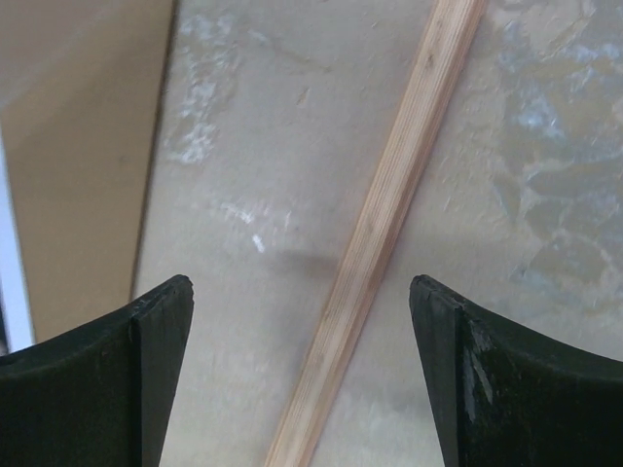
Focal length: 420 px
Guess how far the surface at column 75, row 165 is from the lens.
21.8 centimetres or so.
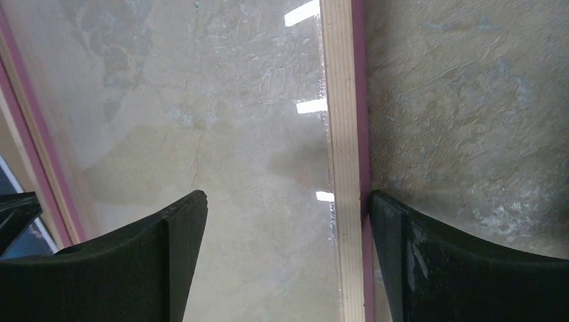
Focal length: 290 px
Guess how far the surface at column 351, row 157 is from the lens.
14.1 centimetres or so.
